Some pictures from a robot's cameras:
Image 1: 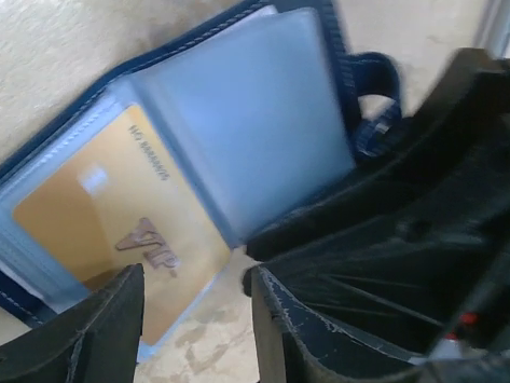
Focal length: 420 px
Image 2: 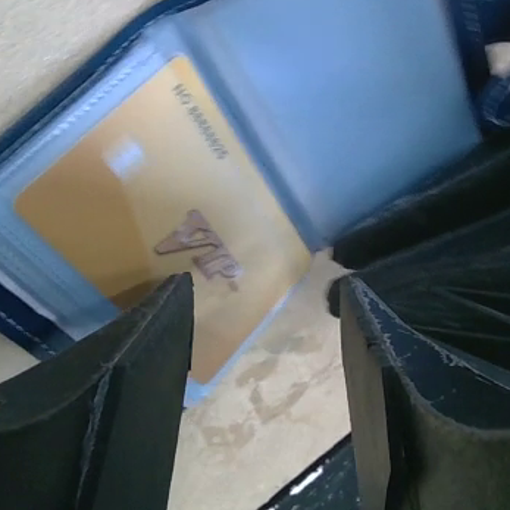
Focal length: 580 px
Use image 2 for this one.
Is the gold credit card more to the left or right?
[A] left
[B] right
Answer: A
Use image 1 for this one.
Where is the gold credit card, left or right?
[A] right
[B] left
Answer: B
